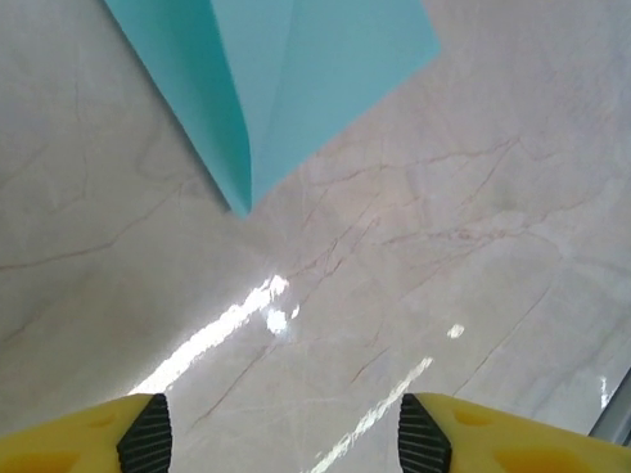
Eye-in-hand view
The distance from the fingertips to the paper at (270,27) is 9.3 cm.
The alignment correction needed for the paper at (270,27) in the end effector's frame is 0.3 cm left and 6.2 cm up.
